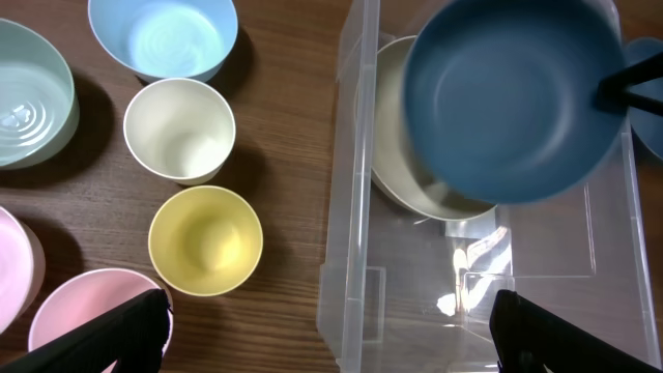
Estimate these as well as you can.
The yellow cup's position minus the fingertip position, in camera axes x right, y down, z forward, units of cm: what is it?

[-11.6, 0.7, 21.3]

